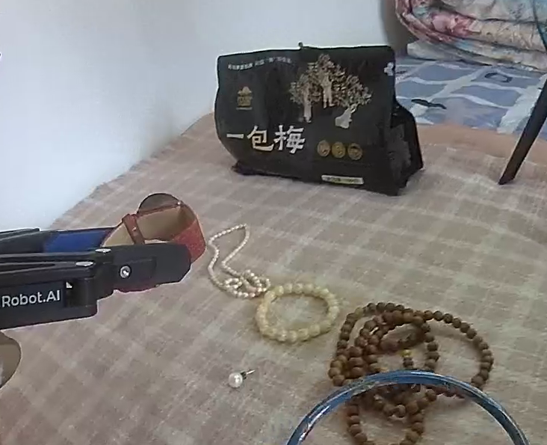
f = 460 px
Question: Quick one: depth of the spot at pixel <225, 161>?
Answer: about 61.3cm

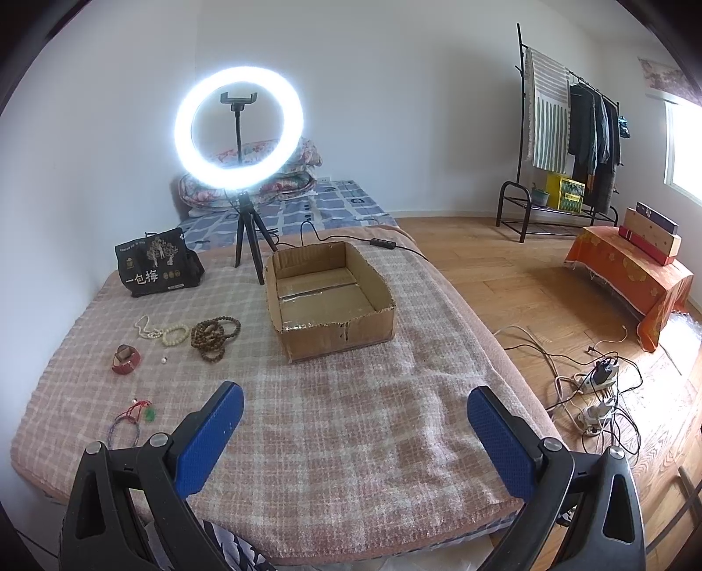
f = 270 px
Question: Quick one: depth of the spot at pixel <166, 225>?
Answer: about 104.5cm

